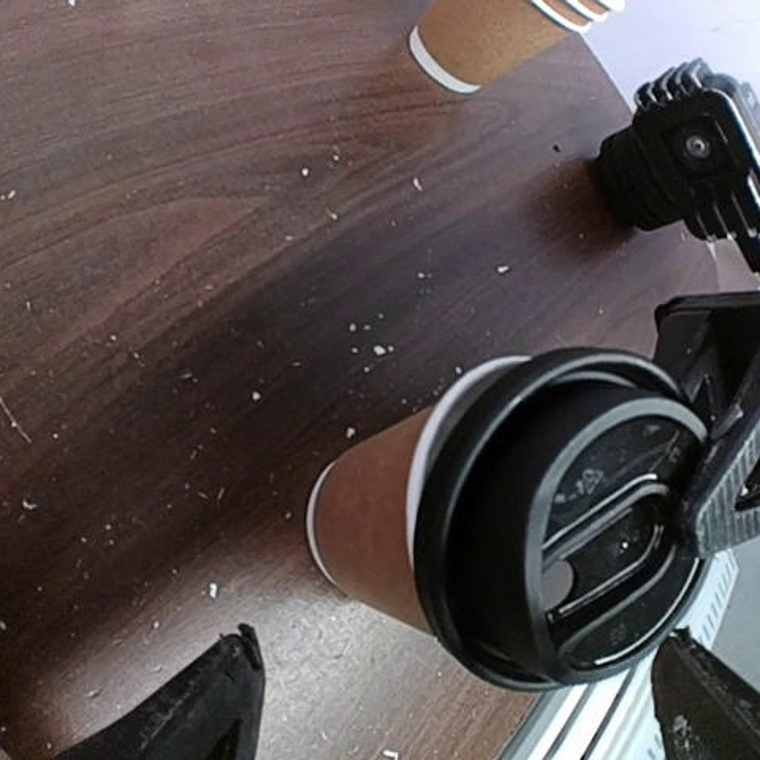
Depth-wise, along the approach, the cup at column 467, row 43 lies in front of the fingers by 272 millimetres.
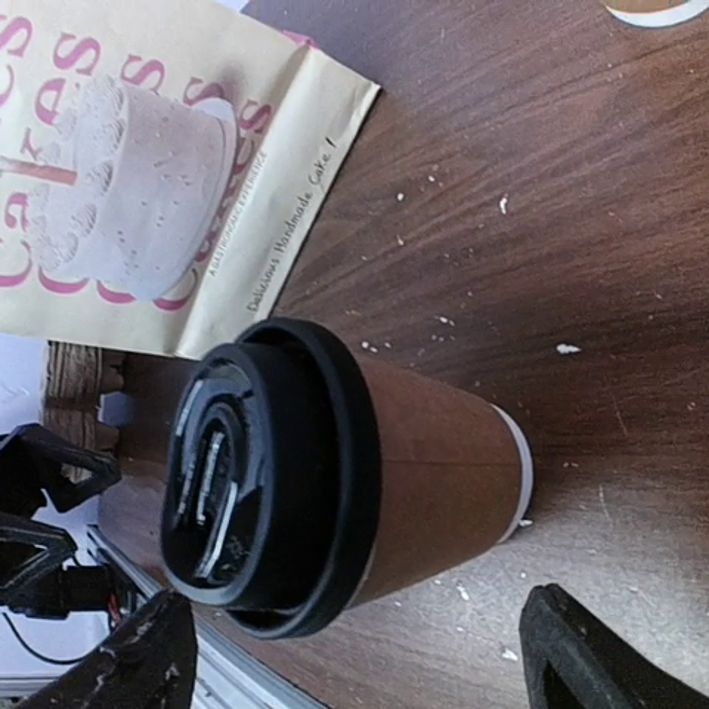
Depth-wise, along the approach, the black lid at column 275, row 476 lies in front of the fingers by 18 millimetres.
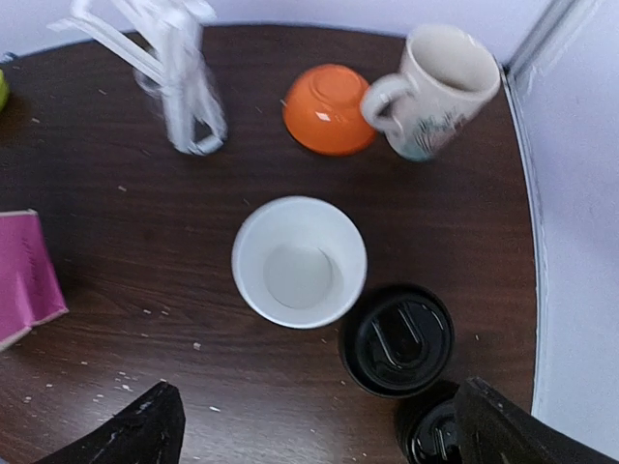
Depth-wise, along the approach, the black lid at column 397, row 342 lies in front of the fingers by 104 millimetres.
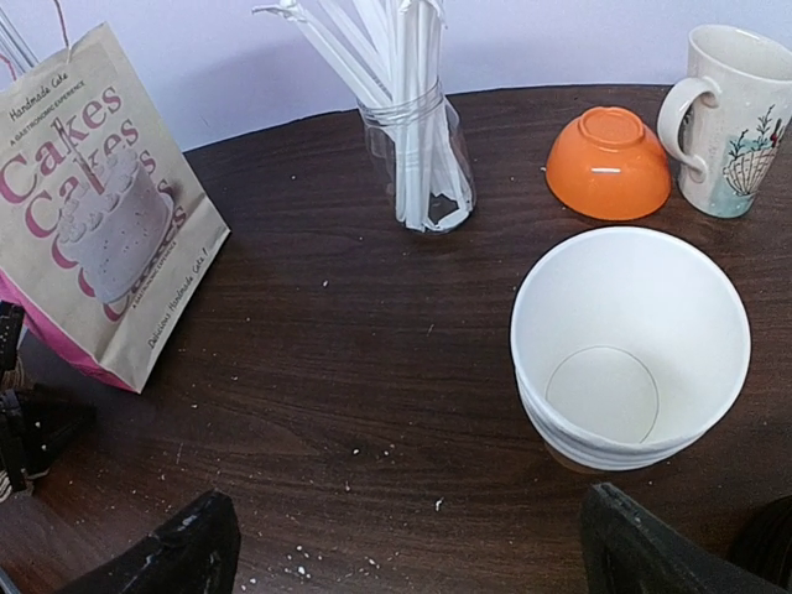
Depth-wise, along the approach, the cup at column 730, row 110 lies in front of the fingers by 172 millimetres.
